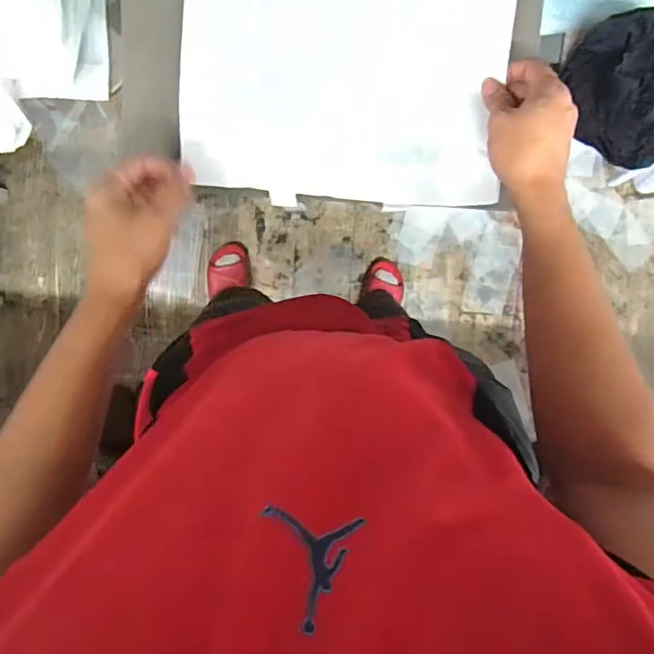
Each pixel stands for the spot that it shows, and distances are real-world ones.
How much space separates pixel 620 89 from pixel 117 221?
1.797 ft

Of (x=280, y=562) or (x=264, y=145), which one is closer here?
(x=280, y=562)

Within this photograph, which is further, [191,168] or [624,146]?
[624,146]

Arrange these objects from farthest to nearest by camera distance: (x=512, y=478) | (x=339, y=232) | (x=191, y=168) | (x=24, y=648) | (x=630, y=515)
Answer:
(x=339, y=232) → (x=191, y=168) → (x=630, y=515) → (x=512, y=478) → (x=24, y=648)

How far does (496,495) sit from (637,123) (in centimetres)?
54.8

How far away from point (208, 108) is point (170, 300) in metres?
0.956

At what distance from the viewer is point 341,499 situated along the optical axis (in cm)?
24.9

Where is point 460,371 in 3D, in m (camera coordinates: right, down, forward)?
(0.119, 0.038, 0.477)

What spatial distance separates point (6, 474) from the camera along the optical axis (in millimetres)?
363

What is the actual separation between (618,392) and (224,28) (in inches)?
17.89

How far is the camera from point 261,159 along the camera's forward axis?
49.8 cm

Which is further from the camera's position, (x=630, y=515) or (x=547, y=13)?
(x=547, y=13)

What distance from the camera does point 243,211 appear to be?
135.4 cm

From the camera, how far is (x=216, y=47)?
0.479 m

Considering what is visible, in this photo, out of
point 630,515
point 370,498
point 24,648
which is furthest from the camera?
point 630,515

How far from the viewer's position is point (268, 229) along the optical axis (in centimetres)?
136.7

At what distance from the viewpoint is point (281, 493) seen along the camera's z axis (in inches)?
9.83

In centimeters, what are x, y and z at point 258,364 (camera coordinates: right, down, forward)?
(-4.7, 2.5, 35.9)

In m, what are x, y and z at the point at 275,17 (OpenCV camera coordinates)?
(-0.050, -0.299, 0.500)

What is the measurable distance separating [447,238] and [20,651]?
1.346 meters

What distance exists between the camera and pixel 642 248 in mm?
1433

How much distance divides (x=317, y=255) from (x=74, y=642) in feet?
4.029

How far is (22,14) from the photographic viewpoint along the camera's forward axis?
528 mm
